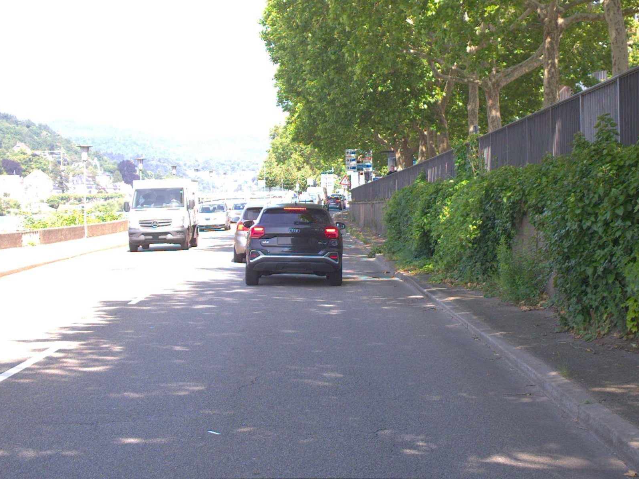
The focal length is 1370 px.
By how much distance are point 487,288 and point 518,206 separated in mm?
1912

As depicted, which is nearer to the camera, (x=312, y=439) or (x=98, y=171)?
(x=312, y=439)

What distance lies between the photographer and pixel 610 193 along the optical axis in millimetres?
11823

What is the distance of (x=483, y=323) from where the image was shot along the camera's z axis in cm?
1607

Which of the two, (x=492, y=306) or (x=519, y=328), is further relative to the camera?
(x=492, y=306)

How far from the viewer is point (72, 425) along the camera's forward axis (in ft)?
30.7

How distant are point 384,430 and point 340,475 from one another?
1.59 m

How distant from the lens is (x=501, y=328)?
15251mm

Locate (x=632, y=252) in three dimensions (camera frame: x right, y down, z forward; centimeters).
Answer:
(276, 11, 1209)

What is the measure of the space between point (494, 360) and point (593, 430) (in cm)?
383

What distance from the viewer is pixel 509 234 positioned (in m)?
20.9

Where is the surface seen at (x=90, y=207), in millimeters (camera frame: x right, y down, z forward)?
(-11712, -1632, 69883)

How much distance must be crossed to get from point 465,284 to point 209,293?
420 cm

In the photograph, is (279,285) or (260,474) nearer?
(260,474)

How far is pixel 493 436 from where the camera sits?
9.08 m

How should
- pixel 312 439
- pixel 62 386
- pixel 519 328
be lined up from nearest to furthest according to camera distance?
pixel 312 439
pixel 62 386
pixel 519 328

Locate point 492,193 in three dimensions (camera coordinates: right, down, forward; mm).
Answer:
(2642, -696, 20866)

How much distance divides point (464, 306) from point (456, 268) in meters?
7.44

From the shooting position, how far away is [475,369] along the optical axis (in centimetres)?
1256

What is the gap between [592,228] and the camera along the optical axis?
13.1m

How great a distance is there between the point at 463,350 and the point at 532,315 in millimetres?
2863

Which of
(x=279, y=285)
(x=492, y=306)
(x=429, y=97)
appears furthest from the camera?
(x=429, y=97)

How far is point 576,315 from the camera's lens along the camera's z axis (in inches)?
567
